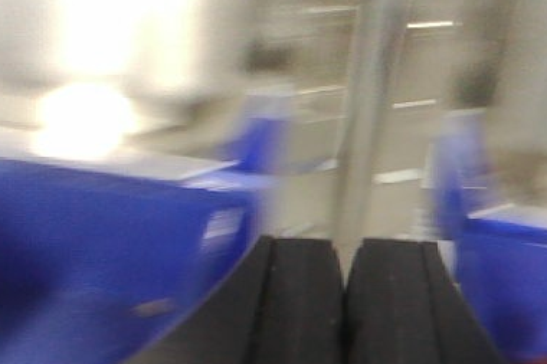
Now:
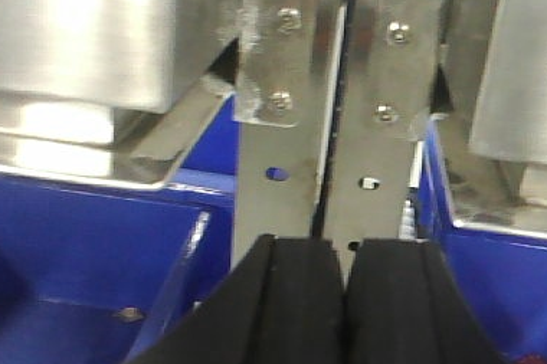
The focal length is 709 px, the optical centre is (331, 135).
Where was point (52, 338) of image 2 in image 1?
[75, 332]
